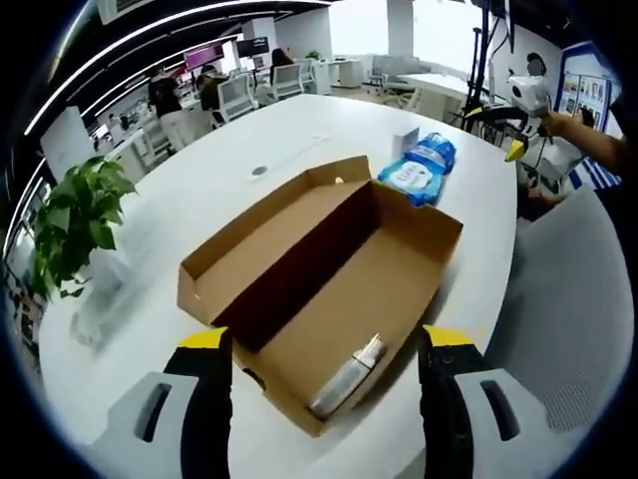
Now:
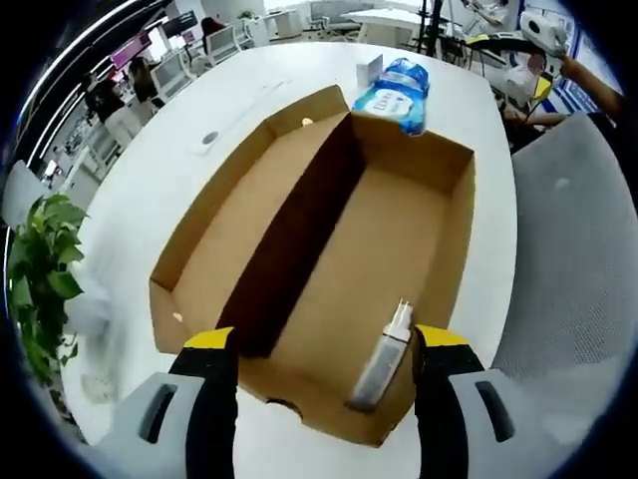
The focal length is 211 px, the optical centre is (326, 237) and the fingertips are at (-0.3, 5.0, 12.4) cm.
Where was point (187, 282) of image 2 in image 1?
[212, 277]
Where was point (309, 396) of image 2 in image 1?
[278, 386]
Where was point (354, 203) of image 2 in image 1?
[360, 254]
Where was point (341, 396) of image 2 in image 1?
[303, 401]
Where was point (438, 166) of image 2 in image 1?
[432, 234]
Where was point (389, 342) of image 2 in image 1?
[356, 365]
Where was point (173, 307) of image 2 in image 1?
[194, 290]
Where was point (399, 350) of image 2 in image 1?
[361, 373]
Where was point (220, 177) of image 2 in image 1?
[261, 206]
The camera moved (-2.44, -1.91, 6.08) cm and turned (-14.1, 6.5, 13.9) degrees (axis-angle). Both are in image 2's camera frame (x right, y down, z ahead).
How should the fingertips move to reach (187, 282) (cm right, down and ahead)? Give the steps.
Match in image 1: (212, 277)
Lens distortion: large, but it has little effect on this depth
Without the rotation = (212, 277) rotated by (14.1, -6.5, -13.9) degrees = (191, 256)
Parallax in y = 256 - 282 = -26 px
Pixels from centre = 256 - 237 = 19 px
Depth = (focal length * move down - pixels from centre * move ahead) / parallax = (211 * (-1.91) - 19 * 6.08) / (-26) = (-403.01 - 115.52) / (-26) = -518.53 / (-26) = 19.9 cm
Right of the camera: about -15.9 cm
Down from the camera: about 5.2 cm
From the fingertips = (right, down, depth) - fingertips = (-15.9, 5.2, 19.9) - (-0.3, 5.0, 12.4) = (-15.6, 0.2, 7.5) cm
Between the fingers? no
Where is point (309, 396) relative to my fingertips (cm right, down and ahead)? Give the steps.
Match in image 1: (278, 386)
Lens distortion: large, but it has little effect on this depth
Without the rotation = (278, 386) rotated by (14.1, -6.5, -13.9) degrees = (288, 330)
Parallax in y = 330 - 396 = -66 px
Pixels from centre = 330 - 237 = 93 px
Depth = (focal length * move down - pixels from centre * move ahead) / parallax = (211 * (-1.91) - 93 * 6.08) / (-66) = (-403.01 - 565.44) / (-66) = -968.45 / (-66) = 14.7 cm
Right of the camera: about -1.5 cm
Down from the camera: about 14.1 cm
From the fingertips = (right, down, depth) - fingertips = (-1.5, 14.1, 14.7) - (-0.3, 5.0, 12.4) = (-1.2, 9.1, 2.3) cm
Between the fingers? no
